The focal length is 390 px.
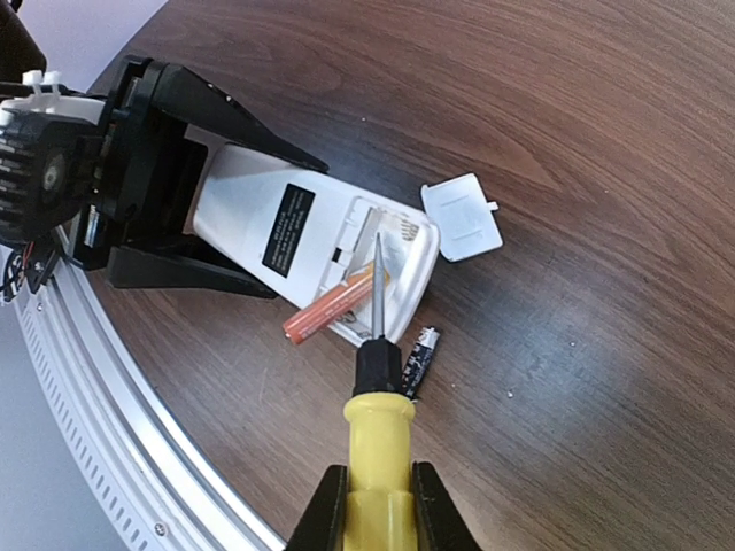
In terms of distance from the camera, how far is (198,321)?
253 mm

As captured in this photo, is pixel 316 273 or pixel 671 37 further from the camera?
pixel 671 37

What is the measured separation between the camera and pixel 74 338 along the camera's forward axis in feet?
0.95

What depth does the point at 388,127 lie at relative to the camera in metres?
0.25

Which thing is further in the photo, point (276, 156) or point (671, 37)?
point (671, 37)

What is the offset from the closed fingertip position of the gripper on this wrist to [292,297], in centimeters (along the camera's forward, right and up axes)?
(6.3, -3.4, 4.5)

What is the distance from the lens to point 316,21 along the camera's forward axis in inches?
12.40

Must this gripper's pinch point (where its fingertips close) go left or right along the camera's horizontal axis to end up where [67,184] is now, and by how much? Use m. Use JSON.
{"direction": "left", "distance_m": 0.099}

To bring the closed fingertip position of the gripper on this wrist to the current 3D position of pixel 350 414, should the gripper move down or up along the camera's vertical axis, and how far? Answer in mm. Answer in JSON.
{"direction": "up", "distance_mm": 19}

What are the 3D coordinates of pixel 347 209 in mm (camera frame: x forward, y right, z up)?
(142, -9, 23)

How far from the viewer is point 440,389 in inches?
7.81

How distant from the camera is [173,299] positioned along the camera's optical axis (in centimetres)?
26.5

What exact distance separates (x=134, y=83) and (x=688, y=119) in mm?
332

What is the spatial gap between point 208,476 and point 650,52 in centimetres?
44.8

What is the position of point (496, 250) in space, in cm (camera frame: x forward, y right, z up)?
(21.1, 6.9, 1.3)

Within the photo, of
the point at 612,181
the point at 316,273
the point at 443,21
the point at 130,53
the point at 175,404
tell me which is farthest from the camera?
the point at 130,53

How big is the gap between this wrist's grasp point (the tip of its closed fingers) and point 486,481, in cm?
11.6

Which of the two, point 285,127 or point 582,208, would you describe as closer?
point 582,208

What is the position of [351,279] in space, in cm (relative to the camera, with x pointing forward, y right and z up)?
(14.3, -0.8, -0.2)

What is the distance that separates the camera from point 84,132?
0.10m

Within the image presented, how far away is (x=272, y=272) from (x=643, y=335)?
192 millimetres

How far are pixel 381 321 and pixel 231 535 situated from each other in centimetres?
20.0

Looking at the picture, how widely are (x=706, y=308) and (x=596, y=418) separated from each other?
9.4cm

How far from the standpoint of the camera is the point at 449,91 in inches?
9.83

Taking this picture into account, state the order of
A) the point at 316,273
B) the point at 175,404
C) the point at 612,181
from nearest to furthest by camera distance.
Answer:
1. the point at 316,273
2. the point at 612,181
3. the point at 175,404

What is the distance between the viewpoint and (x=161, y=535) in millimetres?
209

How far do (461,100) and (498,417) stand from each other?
0.20 meters
